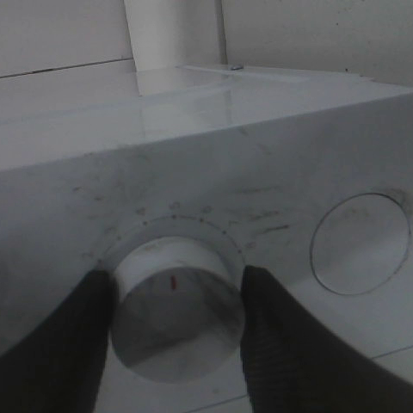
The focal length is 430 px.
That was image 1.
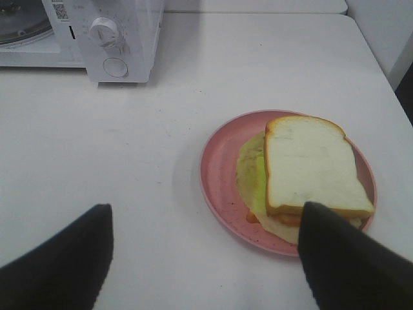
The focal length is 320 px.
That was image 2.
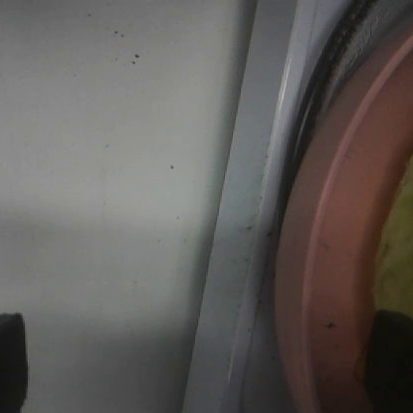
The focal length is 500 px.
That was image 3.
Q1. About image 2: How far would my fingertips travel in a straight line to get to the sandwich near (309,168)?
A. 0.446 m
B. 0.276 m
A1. B

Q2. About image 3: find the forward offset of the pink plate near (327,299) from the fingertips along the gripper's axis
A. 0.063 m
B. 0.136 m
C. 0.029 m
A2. A

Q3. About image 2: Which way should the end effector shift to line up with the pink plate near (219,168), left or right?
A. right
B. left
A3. A

